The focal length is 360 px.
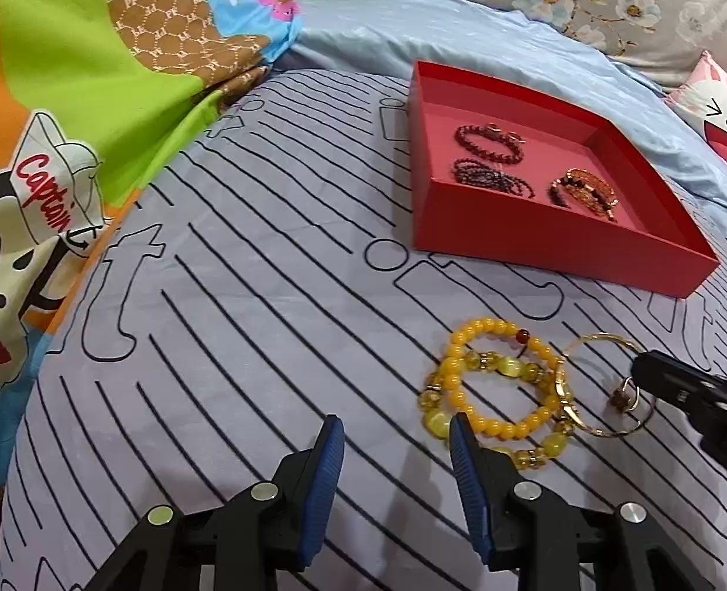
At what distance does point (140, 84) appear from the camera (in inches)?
9.63

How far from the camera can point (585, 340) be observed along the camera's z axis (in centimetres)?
17.9

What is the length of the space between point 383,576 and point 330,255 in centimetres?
15.8

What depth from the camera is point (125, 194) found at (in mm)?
261

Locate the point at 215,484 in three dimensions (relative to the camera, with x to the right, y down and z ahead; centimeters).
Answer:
(-6.1, 7.3, 12.1)

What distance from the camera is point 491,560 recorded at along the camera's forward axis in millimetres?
57

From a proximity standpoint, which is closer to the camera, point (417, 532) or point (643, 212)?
point (417, 532)

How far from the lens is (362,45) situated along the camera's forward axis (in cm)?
42.4

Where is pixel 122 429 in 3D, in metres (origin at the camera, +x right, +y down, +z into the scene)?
(-0.110, 0.056, 0.126)

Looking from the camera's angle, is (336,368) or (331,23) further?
(331,23)

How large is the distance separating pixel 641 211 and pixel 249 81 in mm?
451

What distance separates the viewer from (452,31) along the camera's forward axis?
516mm

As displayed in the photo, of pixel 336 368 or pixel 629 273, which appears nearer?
pixel 336 368

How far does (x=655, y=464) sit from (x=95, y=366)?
30.3cm

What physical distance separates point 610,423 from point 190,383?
0.210 metres

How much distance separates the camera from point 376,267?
19.4 cm

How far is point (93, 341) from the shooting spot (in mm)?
148
